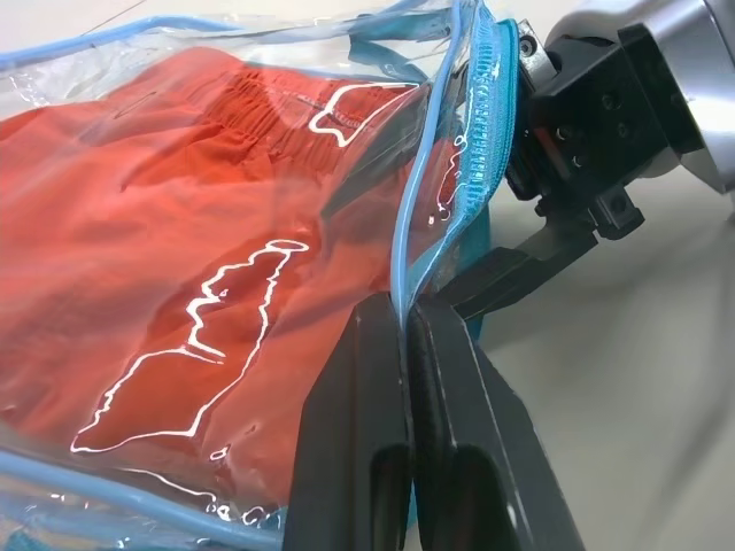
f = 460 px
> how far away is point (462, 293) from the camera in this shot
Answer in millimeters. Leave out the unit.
148
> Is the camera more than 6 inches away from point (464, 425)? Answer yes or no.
No.
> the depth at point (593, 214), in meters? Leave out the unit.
0.151
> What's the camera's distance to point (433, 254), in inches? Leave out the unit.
3.9
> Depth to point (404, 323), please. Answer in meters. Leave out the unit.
0.083
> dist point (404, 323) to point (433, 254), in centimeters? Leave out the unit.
2.2
